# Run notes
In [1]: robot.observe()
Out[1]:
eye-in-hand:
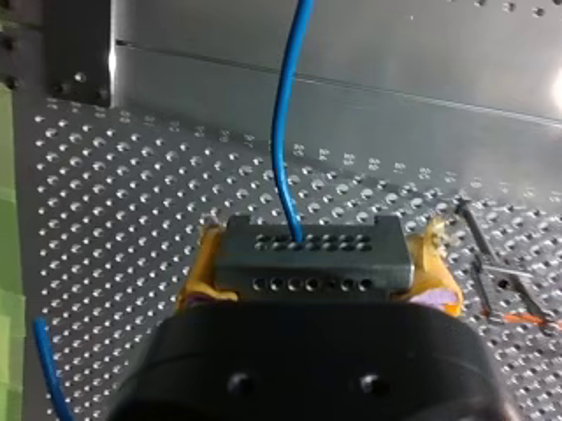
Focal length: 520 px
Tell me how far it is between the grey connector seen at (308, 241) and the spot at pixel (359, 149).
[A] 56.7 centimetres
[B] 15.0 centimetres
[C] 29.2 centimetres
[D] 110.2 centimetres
C

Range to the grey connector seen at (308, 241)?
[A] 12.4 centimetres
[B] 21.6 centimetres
A

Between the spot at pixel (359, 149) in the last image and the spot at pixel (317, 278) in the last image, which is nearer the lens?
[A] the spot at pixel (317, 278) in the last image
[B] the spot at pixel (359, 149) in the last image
A

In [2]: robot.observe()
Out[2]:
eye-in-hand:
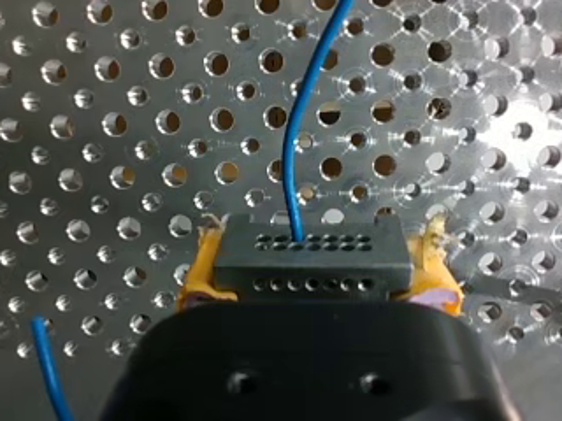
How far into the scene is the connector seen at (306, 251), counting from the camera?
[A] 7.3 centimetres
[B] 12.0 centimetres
B

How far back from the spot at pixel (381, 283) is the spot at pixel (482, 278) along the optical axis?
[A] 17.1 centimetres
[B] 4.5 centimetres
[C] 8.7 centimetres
C

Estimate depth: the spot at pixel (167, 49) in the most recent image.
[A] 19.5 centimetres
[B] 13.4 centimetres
A

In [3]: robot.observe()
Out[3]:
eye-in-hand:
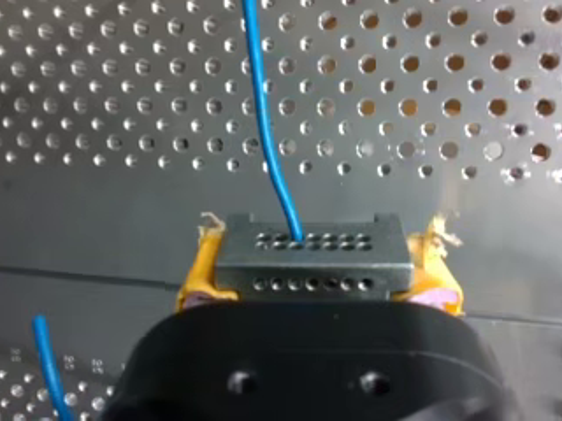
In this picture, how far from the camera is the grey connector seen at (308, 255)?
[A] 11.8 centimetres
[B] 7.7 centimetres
A

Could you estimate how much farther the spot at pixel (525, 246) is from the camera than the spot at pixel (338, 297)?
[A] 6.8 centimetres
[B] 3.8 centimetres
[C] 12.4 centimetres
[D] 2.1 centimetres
C

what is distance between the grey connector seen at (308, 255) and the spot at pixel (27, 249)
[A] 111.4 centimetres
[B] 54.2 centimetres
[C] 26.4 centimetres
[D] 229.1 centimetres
C

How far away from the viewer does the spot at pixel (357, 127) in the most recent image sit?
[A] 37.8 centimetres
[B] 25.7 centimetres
B

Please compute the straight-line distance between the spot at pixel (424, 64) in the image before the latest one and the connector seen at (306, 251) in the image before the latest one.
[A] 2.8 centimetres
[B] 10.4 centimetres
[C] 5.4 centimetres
B

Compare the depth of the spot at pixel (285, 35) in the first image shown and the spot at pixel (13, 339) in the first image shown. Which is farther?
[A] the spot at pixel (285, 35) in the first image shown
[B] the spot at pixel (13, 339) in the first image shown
B

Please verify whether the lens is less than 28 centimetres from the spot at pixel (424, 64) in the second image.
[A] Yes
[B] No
A

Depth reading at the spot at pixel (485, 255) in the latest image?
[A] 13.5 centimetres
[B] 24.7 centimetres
B

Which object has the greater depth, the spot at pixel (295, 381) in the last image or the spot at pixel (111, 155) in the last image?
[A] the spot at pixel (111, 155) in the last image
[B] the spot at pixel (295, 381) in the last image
A

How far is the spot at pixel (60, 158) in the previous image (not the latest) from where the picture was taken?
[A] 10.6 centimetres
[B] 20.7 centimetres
B

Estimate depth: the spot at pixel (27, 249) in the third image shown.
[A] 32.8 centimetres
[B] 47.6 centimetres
A

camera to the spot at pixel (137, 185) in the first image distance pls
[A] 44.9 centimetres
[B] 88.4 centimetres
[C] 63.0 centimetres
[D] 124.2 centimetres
A

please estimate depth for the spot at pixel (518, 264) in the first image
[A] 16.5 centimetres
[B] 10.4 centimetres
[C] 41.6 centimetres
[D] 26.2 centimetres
C

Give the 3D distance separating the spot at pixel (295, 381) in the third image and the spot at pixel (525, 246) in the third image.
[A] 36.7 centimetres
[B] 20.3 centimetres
B

